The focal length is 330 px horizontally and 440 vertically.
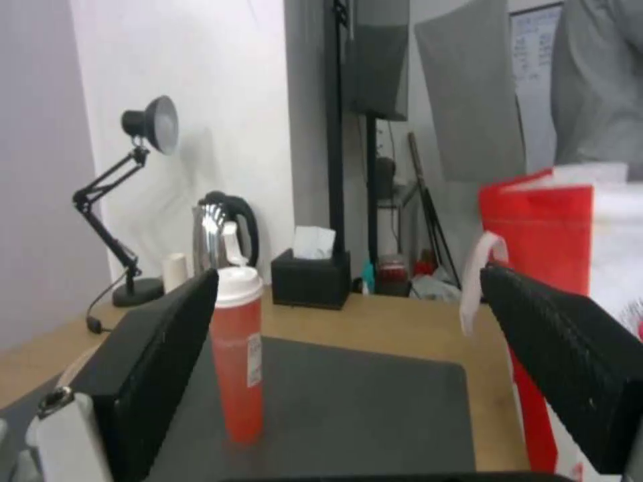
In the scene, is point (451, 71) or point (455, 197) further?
point (455, 197)

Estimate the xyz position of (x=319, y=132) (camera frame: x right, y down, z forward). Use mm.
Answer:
(-10, -288, 1136)

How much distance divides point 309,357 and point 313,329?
4.36 inches

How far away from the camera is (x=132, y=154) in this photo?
0.924m

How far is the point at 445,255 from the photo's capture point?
3.567 m

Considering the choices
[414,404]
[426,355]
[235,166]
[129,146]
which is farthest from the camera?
[129,146]

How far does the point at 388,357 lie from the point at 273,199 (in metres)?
0.539

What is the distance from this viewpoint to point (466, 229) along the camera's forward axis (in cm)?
351.1

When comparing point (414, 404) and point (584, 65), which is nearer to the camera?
point (414, 404)

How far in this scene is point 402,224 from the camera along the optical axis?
8.307ft

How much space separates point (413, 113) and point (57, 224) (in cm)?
286.4

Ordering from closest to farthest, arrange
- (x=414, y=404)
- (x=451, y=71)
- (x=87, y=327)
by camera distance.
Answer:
(x=414, y=404) < (x=87, y=327) < (x=451, y=71)

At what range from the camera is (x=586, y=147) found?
984 mm

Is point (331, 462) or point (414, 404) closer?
point (331, 462)

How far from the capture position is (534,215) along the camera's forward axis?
34.1 cm

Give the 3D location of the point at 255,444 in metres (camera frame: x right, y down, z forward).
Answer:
(-0.100, 0.227, 0.485)

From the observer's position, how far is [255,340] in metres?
0.471

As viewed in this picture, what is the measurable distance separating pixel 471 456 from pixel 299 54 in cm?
89.4

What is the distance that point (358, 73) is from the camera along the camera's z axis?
0.878m

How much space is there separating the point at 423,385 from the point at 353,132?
84.3 cm

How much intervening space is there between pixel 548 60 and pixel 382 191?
1638 mm

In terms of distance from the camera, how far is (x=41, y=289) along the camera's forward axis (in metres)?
1.186

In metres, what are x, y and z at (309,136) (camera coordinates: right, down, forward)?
(-0.043, -0.262, 1.072)
